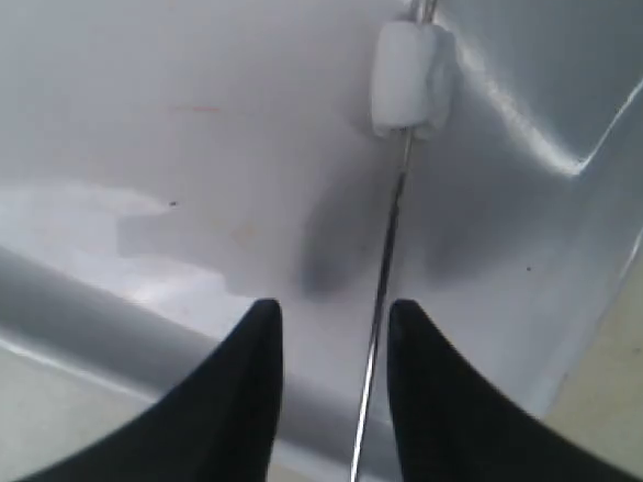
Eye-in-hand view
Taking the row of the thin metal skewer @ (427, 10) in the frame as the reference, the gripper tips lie below it.
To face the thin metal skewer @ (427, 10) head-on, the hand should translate 2.2cm to the right and 6.7cm up.
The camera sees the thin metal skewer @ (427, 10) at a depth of 13.3cm.
